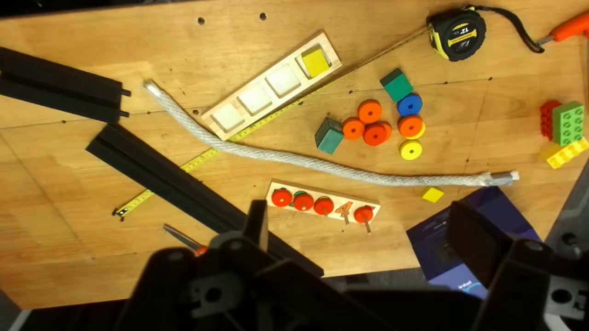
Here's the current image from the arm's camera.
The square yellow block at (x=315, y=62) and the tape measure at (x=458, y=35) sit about 19 cm from each other.
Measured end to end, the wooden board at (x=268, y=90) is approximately 22 cm.
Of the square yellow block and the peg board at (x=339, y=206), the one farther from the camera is the peg board.
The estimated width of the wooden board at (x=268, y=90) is 6 cm.
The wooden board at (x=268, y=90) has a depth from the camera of 49 cm.
